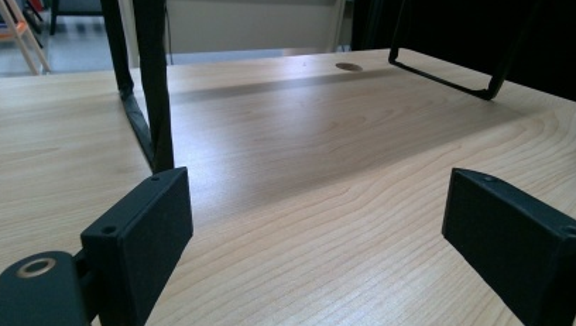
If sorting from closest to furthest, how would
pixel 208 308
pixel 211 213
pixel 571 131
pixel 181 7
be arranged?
pixel 208 308, pixel 211 213, pixel 571 131, pixel 181 7

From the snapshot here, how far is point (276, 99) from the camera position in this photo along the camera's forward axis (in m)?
0.411

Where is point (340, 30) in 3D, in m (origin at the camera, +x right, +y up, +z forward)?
(0.292, 0.730, 1.685)

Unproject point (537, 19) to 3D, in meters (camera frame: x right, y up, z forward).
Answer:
(0.348, 0.201, 0.424)

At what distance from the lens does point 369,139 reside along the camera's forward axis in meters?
0.335

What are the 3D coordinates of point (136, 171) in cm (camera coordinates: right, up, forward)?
(-12.4, -0.7, 25.0)

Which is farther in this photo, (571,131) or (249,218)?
(571,131)

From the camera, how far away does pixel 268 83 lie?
0.461 metres

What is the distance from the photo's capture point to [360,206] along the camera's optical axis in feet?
0.775

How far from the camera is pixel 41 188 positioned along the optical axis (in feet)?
0.730

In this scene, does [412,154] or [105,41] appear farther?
[105,41]

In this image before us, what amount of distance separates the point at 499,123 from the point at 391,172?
236 mm

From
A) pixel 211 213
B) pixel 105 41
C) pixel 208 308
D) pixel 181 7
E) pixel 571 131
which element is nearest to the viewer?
pixel 208 308

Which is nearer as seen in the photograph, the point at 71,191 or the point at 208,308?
the point at 208,308

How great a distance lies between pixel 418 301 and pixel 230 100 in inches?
12.13

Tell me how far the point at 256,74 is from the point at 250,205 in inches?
12.67

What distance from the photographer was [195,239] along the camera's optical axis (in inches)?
7.66

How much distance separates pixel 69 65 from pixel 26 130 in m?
2.372

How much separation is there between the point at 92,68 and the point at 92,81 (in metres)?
2.141

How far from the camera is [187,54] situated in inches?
60.02

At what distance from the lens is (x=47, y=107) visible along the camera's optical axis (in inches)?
13.04

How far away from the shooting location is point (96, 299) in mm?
64

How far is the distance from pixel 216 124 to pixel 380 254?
217mm
